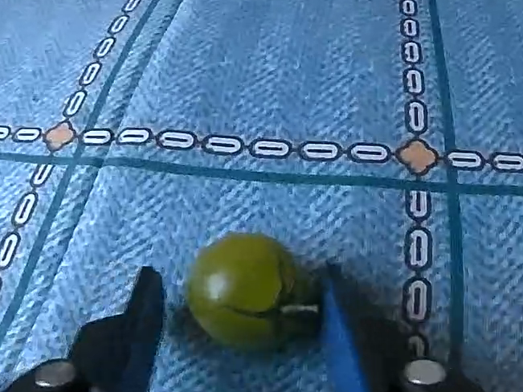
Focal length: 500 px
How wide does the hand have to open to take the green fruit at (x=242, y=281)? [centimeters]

2.4 cm

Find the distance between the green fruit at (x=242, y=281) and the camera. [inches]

3.9 in

